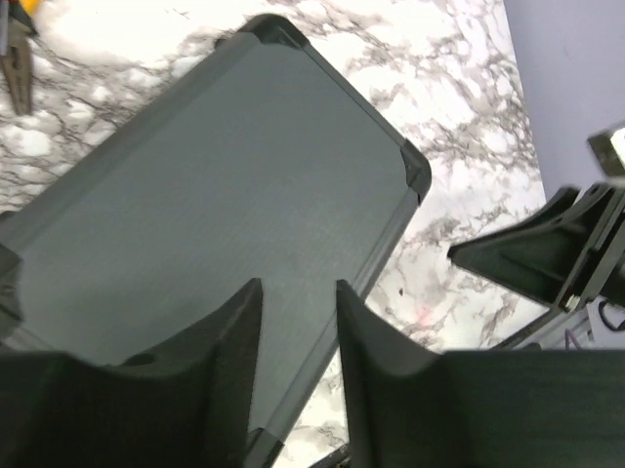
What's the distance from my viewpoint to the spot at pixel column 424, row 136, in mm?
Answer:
Looks like 567 mm.
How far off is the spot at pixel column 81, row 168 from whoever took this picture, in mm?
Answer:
Approximately 237 mm.
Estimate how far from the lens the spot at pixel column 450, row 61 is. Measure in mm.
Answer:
The depth is 629 mm.
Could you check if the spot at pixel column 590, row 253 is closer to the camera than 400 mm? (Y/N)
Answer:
Y
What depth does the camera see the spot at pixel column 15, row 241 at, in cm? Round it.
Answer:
Close to 21 cm.
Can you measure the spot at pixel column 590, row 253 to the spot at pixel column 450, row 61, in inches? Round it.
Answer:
Around 18 in, point to point.
